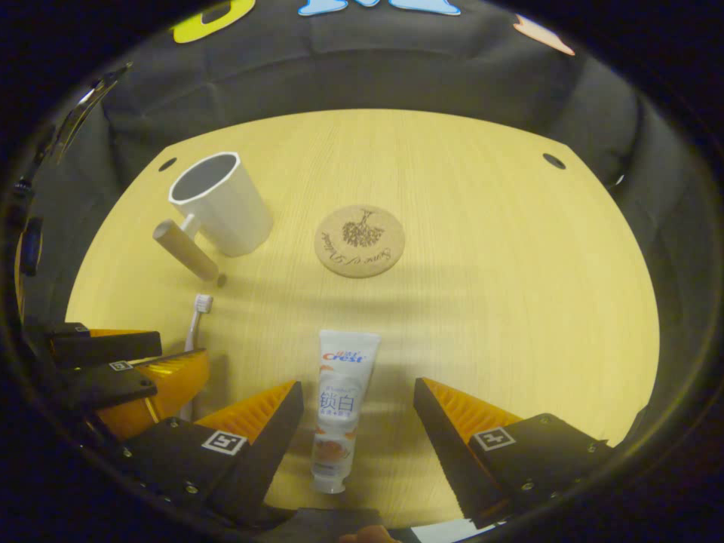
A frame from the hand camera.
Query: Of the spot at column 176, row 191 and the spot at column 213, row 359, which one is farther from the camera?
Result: The spot at column 213, row 359.
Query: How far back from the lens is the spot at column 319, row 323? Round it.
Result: ~21 centimeters.
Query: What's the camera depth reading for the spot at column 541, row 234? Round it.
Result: ~24 centimeters.
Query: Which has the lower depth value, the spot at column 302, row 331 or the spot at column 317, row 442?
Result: The spot at column 317, row 442.
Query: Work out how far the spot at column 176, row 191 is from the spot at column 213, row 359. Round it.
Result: ~19 centimeters.
